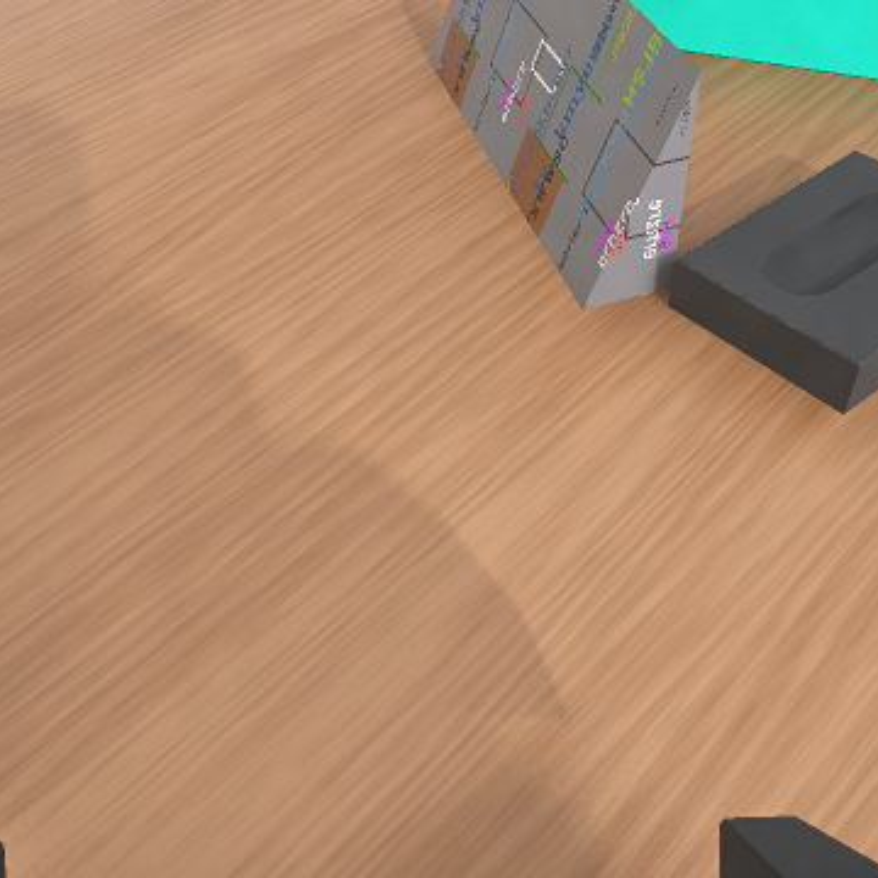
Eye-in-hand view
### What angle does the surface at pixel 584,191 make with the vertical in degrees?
22

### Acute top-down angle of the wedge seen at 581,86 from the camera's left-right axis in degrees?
74

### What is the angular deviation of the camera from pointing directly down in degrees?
43

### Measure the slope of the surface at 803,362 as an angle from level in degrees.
90

